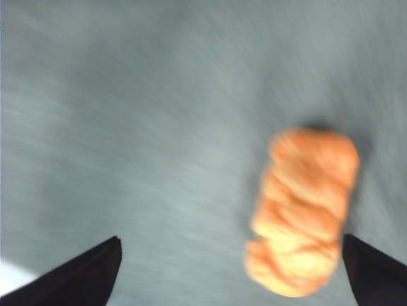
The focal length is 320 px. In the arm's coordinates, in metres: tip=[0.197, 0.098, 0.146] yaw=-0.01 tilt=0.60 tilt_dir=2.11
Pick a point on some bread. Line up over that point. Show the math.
Bread: at (303, 208)
Where the gripper would land: (279, 231)
Offset right in the image ≈ 0.016 m
Offset up in the image ≈ 0.015 m
Image right, in the arm's axes = (cos(yaw), sin(yaw)) = (cos(-0.01), sin(-0.01)) = (1.000, -0.010)
Image up, in the arm's axes = (-sin(yaw), cos(yaw)) = (0.010, 1.000)
Move = offset right × image right + offset up × image up = 0.016 × (1.000, -0.010) + 0.015 × (0.010, 1.000) = (0.016, 0.015) m
Target = tip + move = (0.197, 0.098) + (0.016, 0.015) = (0.213, 0.113) m
Length of the move = √(0.016² + 0.015²) = 0.022 m
Lined up before the move (within 0.02 m)? 0.022 ≥ 0.02, so no
